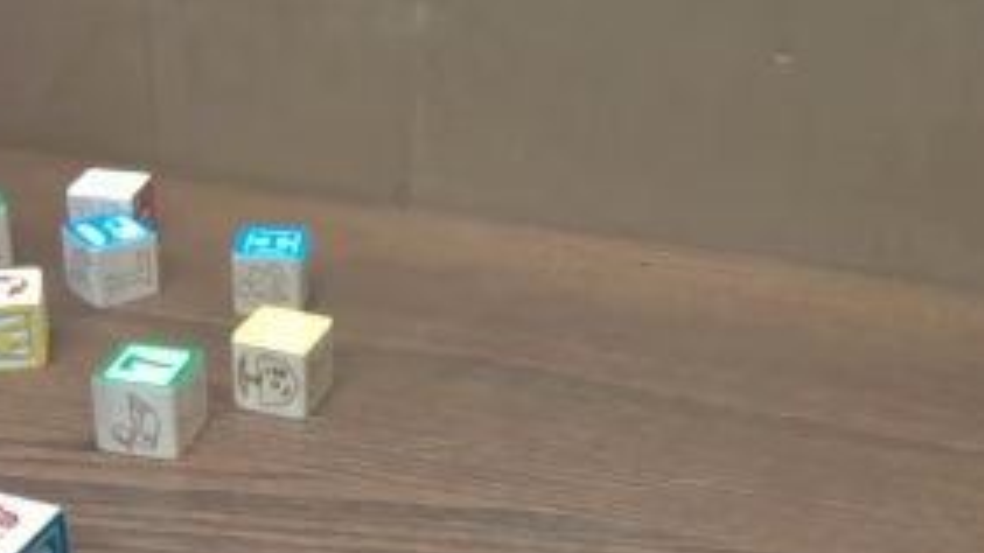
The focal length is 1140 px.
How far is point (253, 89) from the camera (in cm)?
63.2
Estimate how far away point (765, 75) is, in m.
0.600
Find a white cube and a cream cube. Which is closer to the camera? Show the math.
White cube: at (106, 239), depth ~ 49.7 cm
Cream cube: at (145, 390), depth ~ 40.1 cm
Compare the depths: 40.1 < 49.7
Answer: cream cube
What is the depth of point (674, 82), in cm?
60.6
